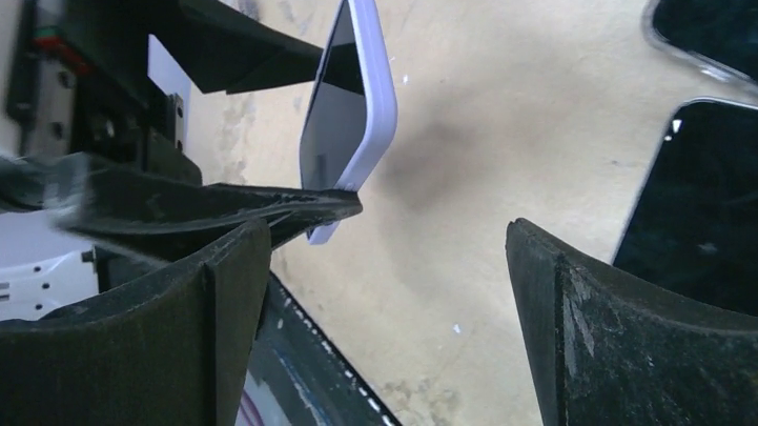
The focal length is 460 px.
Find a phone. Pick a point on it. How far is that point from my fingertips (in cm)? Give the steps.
Where the fingertips would meet: at (388, 227), depth ≈ 15.0 cm
Phone: at (349, 132), depth ≈ 19.0 cm
Forward = object depth − fingertip depth = 19.0 − 15.0 = 4.0 cm
Right of the fingertips ≈ -1.6 cm
Down from the fingertips ≈ -3.5 cm
Distance = √(forward² + right² + down²) = √(4.0² + (-1.6)² + (-3.5)²) = 5.6 cm
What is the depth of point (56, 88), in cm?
14.9
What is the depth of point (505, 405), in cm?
25.3
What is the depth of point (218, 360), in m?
0.104
